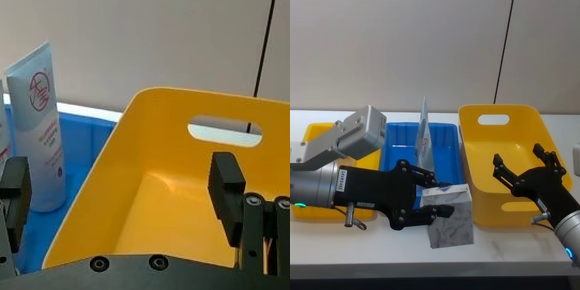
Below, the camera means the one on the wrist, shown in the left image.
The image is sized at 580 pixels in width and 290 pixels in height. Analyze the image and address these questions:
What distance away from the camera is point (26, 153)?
399mm

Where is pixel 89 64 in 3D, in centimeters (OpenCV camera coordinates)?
(-8.4, -12.1, 62.3)

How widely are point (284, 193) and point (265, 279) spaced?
1.242ft

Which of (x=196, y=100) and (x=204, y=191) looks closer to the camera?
(x=196, y=100)

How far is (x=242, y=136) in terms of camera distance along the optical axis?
2.018 ft

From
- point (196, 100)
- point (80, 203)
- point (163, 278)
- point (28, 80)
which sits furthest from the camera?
point (196, 100)

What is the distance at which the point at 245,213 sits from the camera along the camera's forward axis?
15.6 centimetres

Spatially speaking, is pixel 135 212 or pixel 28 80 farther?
pixel 135 212

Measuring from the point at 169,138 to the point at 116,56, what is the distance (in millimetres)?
182

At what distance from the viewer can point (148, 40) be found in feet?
1.90

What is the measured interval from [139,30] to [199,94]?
178 mm

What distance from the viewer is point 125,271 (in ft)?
0.39

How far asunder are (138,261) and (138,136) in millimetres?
358

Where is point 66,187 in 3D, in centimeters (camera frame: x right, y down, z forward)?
(-9.3, 5.0, 49.4)

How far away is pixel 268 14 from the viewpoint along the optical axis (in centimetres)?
52.5

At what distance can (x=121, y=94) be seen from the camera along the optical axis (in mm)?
641

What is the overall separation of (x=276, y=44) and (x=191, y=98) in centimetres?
16.9

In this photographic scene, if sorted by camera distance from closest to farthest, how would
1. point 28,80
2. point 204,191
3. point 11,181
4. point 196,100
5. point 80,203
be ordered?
point 11,181, point 80,203, point 28,80, point 196,100, point 204,191

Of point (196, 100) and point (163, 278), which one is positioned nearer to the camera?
point (163, 278)

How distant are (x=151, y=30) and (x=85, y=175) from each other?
21.8 centimetres

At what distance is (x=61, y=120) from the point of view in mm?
496

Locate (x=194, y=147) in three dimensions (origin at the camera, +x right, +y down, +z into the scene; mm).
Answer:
(55, 2, 486)

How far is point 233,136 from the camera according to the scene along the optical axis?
0.61 metres
